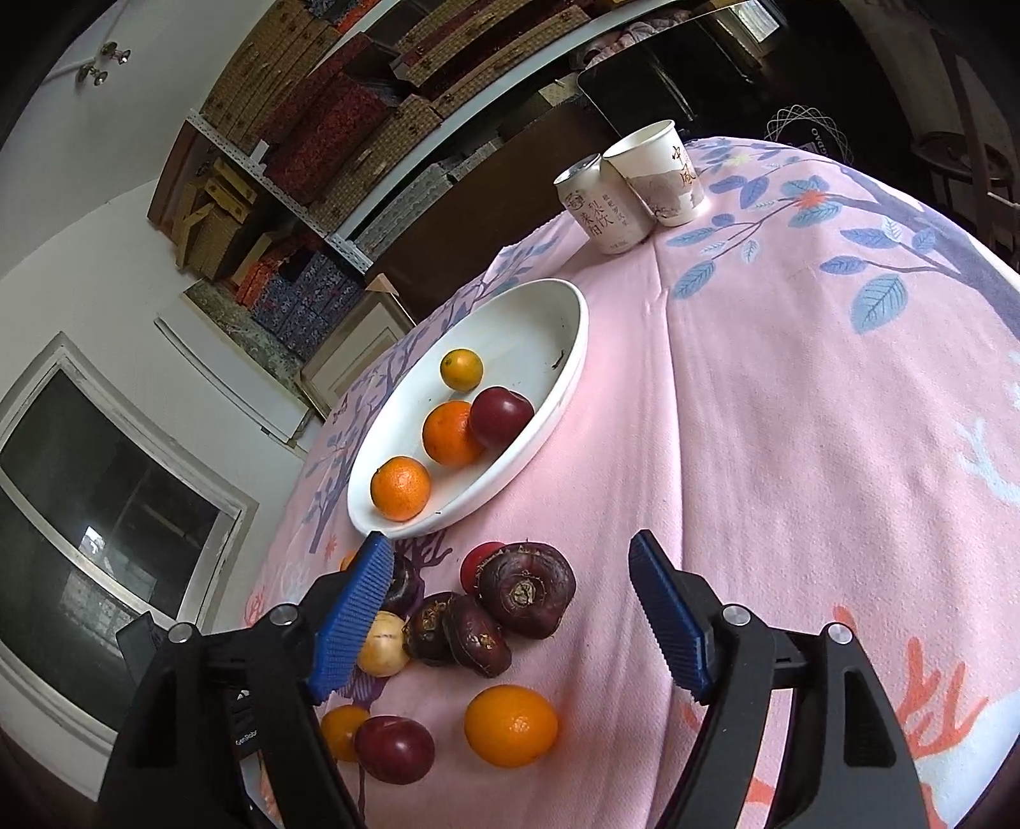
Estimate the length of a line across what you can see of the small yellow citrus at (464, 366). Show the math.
Physical size ≈ 3.7 cm
Edges: (446, 385), (477, 354)
Apparent size = √((477 − 446)² + (385 − 354)²) = 44 px
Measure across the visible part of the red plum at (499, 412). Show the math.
Physical size ≈ 3.9 cm
Edges: (477, 442), (516, 392)
Apparent size = √((516 − 477)² + (442 − 392)²) = 63 px
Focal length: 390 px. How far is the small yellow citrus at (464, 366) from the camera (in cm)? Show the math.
Distance from the camera = focal length × physical size / apparent size = 390 × 3.7 / 44 = 32.8 cm
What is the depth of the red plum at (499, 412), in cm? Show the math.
Distance from the camera = focal length × physical size / apparent size = 390 × 3.9 / 63 = 24.1 cm
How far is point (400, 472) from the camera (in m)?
0.265
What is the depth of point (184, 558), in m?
1.172
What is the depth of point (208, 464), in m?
1.133
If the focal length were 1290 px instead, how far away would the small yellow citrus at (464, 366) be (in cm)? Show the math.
Distance from the camera = focal length × physical size / apparent size = 1290 × 3.7 / 44 = 108.5 cm
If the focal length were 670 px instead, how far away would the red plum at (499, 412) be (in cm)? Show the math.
Distance from the camera = focal length × physical size / apparent size = 670 × 3.9 / 63 = 41.5 cm
